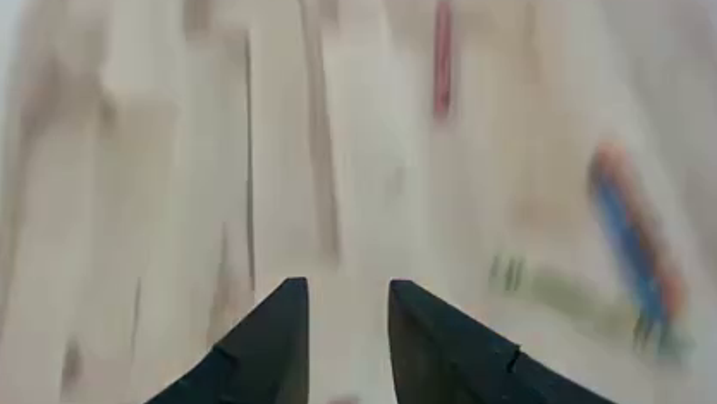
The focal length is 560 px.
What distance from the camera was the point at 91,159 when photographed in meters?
0.289

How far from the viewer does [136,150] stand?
11.61 inches

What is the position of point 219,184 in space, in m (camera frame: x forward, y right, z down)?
(0.289, -0.074, -0.009)

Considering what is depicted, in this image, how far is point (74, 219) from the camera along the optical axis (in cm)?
27.2

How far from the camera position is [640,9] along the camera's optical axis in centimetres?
37.6

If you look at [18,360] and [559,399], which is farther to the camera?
[18,360]

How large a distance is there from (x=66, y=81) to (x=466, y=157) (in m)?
0.235

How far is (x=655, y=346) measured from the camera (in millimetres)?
267

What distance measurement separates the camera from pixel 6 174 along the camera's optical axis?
0.281m

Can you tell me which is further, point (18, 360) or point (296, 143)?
point (296, 143)

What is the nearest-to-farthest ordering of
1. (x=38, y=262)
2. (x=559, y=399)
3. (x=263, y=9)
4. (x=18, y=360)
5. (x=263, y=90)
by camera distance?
(x=559, y=399) < (x=18, y=360) < (x=38, y=262) < (x=263, y=90) < (x=263, y=9)

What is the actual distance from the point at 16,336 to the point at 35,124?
4.82 inches

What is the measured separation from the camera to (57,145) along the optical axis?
11.48 inches

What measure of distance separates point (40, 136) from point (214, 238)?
0.120m

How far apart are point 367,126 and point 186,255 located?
122 millimetres

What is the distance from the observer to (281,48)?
33.7 cm

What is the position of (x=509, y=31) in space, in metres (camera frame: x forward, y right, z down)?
(0.358, 0.093, -0.106)

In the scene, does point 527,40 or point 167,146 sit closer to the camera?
point 167,146

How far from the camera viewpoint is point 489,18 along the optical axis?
36.3 cm

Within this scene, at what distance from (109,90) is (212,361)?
0.944ft

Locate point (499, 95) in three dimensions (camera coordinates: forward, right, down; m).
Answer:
(0.333, 0.080, -0.062)

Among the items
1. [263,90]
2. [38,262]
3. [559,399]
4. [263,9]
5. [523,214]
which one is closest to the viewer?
[559,399]

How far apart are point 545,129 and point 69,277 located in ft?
0.868
